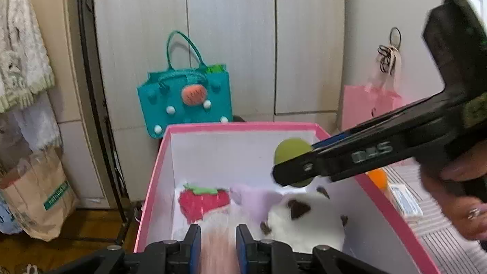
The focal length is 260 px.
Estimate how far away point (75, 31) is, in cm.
89.7
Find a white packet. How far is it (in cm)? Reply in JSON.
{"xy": [404, 198], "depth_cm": 32.1}
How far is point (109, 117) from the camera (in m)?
0.99
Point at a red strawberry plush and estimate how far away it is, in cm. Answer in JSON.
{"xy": [202, 200], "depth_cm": 30.6}
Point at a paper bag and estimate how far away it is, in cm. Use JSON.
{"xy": [40, 194], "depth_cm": 88.3}
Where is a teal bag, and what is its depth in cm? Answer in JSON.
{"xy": [185, 102], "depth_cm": 78.5}
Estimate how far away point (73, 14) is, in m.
0.85
